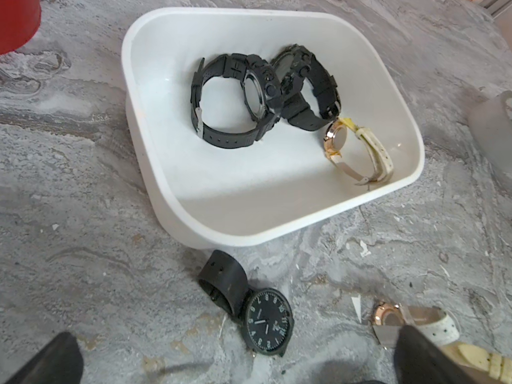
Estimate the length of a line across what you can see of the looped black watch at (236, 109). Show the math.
Actual size ≈ 7.4 cm
Opposite edges: (234, 53), (238, 147)
Apparent size = sqrt((238 - 234)^2 + (147 - 53)^2) = 94 px
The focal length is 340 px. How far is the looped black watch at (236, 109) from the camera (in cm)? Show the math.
Distance = focal length * actual size / apparent size = 340 * 7.4 / 94 = 26.8 cm
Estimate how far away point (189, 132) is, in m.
0.273
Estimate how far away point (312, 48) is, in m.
0.326
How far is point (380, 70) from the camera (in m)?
0.312
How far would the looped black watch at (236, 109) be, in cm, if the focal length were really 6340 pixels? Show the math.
Distance = focal length * actual size / apparent size = 6340 * 7.4 / 94 = 499.1 cm
